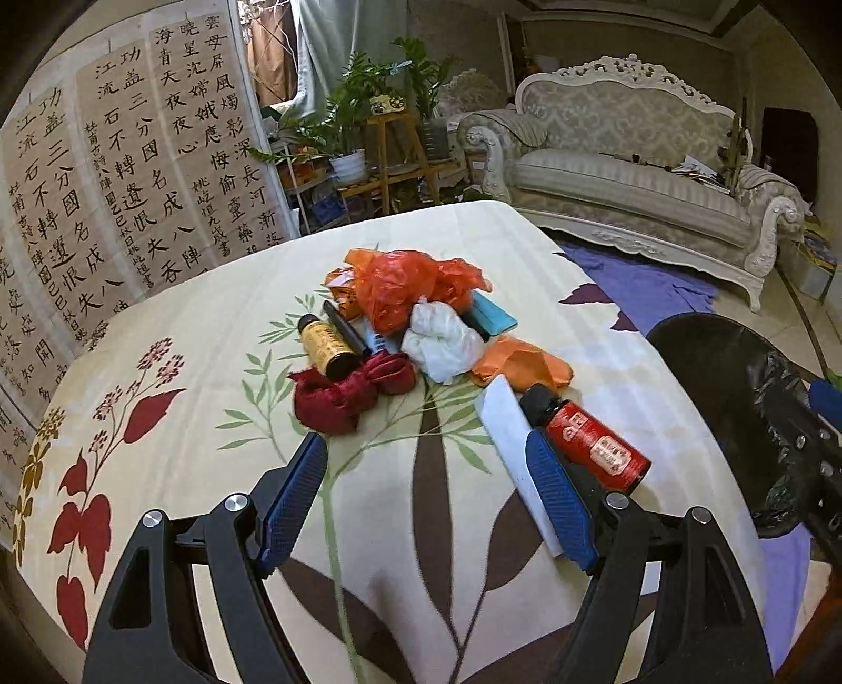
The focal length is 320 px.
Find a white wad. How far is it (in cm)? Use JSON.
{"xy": [444, 342], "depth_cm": 17.2}
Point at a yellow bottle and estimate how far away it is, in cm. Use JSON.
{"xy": [326, 348], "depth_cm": 19.3}
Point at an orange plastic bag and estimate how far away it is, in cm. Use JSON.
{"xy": [406, 287], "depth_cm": 17.4}
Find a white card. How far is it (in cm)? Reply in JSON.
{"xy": [507, 426], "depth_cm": 14.7}
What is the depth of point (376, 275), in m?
0.175
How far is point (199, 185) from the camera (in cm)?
75.7
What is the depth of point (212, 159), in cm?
75.2
